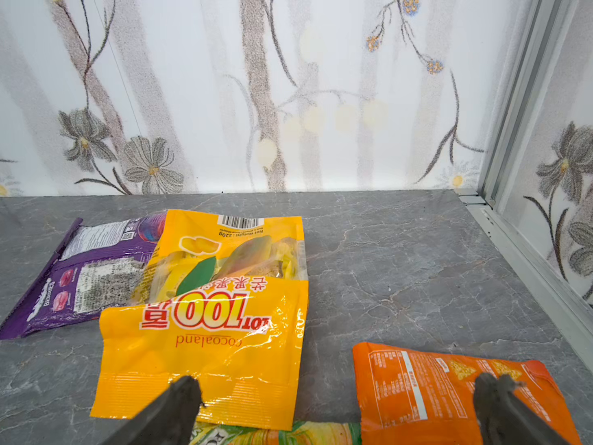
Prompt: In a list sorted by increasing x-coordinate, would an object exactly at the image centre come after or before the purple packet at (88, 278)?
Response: After

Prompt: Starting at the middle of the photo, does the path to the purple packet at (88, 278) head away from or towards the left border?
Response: Towards

